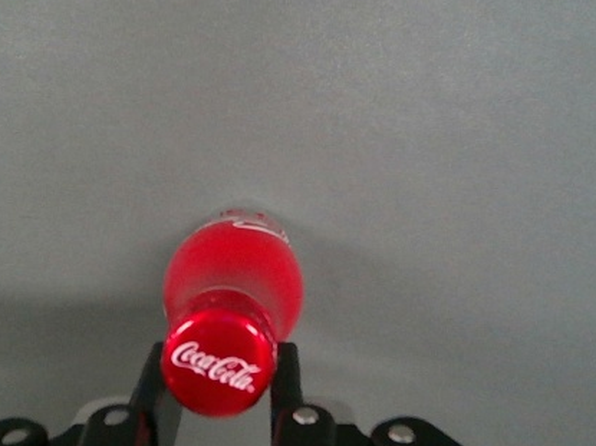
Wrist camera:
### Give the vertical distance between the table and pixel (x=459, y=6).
~0.0 centimeters

